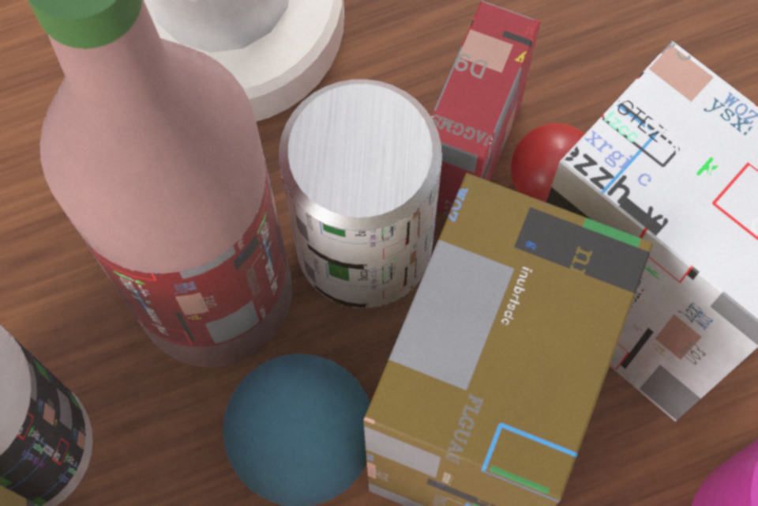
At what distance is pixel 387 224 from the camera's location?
1.711ft

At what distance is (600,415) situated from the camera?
617 millimetres

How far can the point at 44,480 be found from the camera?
0.562 meters

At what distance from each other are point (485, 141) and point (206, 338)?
14.9 cm

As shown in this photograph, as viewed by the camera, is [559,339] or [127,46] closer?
[127,46]

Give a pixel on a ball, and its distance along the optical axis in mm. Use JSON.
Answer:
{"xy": [297, 430], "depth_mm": 548}

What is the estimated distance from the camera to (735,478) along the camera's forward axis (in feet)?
1.735

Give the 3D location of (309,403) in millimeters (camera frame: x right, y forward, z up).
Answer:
(-29, 552, -63)

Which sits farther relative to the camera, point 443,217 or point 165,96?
point 443,217

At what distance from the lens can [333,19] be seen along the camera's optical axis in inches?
25.42

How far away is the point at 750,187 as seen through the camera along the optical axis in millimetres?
478

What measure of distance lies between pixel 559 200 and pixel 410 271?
0.356ft

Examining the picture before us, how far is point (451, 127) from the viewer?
0.571 m

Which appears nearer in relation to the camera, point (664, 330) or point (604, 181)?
point (604, 181)

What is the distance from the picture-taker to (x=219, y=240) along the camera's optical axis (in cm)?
47.2

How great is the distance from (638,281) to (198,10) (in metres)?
0.253

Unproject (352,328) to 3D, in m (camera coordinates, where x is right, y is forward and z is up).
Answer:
(-0.013, 0.631, -0.036)

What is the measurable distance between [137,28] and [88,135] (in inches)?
2.26
